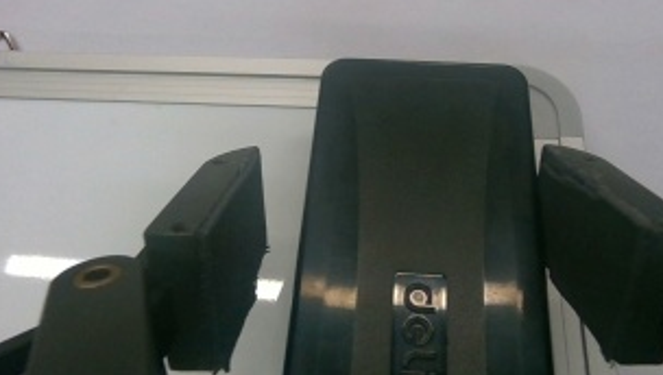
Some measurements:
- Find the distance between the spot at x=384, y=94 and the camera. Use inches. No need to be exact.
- 4in
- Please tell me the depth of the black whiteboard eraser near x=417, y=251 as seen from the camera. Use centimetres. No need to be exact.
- 9cm
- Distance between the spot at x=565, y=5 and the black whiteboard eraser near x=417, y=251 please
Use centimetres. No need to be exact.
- 13cm
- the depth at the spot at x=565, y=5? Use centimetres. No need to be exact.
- 17cm
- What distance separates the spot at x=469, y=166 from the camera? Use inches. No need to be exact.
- 4in
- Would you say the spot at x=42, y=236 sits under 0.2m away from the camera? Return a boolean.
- True
